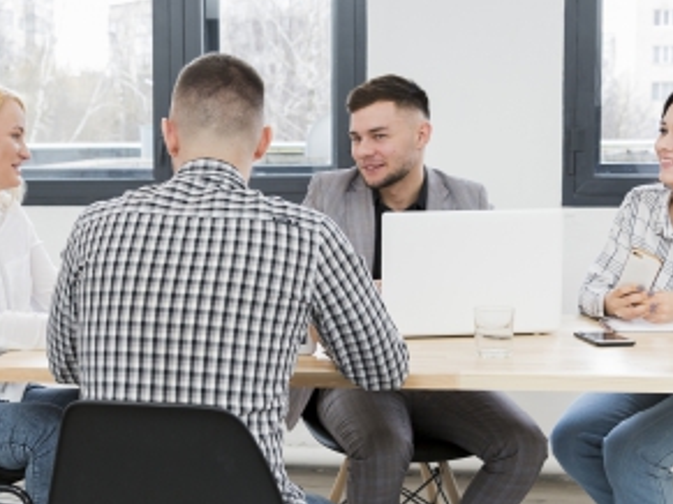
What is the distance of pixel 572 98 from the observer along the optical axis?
4563 millimetres

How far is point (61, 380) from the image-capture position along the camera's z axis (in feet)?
7.80

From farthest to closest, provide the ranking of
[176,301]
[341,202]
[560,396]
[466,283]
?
1. [560,396]
2. [341,202]
3. [466,283]
4. [176,301]

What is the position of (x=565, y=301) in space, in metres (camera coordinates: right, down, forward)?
(0.76, 0.17, 4.52)

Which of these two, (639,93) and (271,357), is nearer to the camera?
(271,357)

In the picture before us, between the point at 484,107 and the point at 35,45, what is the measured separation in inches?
65.1

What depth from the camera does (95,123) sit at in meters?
4.97

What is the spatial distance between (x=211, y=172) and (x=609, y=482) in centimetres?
141

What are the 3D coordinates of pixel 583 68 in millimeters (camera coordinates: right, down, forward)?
(819, -606, 4572)

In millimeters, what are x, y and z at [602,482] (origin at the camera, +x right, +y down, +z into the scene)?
(616, 533, 3139)

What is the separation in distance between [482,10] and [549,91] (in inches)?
13.4

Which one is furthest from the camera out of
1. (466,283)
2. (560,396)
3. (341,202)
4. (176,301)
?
(560,396)

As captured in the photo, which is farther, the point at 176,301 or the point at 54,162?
the point at 54,162

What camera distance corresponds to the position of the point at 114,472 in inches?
71.1

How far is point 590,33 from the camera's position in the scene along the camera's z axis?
4.56m

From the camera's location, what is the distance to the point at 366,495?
9.79 feet

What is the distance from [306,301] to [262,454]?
1.13 ft

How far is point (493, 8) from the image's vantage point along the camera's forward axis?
448 centimetres

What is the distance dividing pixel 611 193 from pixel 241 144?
102 inches

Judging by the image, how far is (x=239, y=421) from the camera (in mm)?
1748

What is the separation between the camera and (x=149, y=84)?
4.92 metres

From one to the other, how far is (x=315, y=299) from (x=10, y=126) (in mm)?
1144

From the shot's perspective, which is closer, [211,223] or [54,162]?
[211,223]
